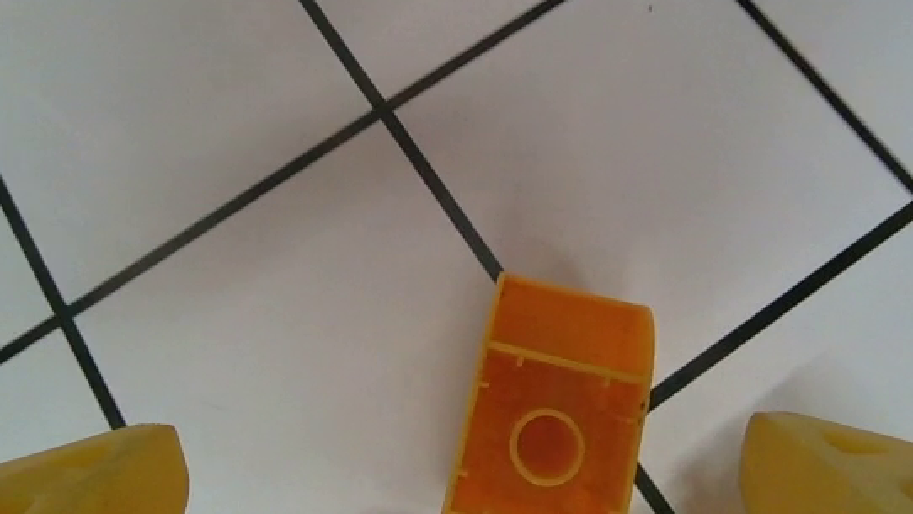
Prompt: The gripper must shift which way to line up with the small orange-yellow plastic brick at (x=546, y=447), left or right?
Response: right

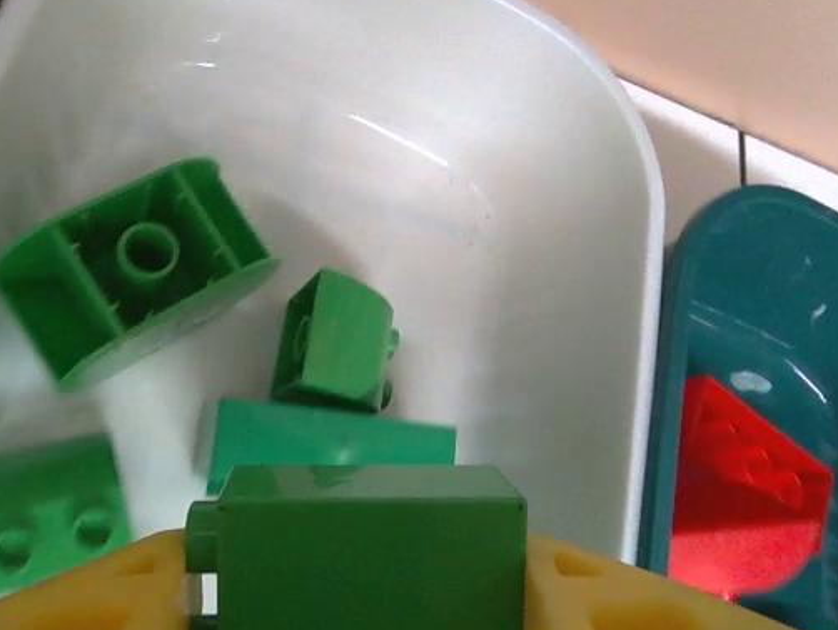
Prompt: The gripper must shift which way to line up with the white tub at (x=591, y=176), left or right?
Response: right

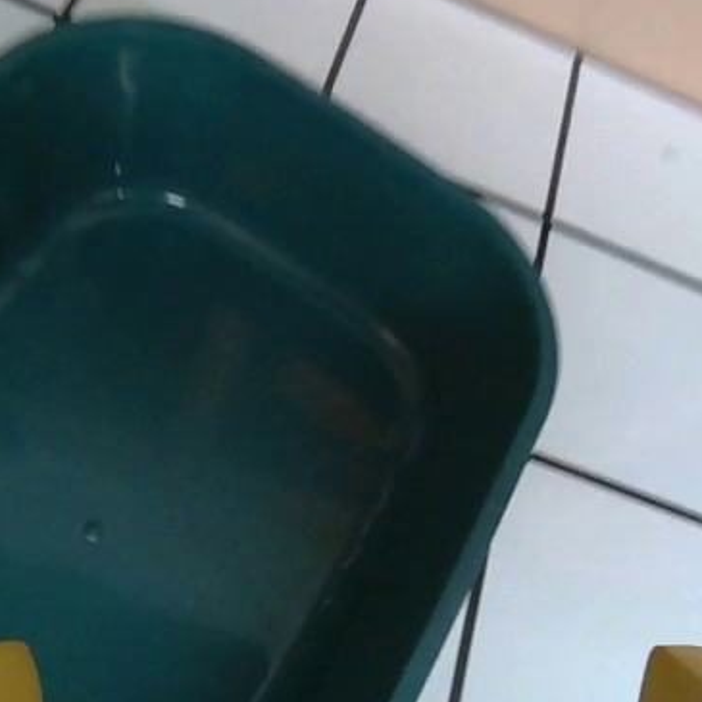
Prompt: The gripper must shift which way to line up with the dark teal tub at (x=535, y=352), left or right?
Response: right

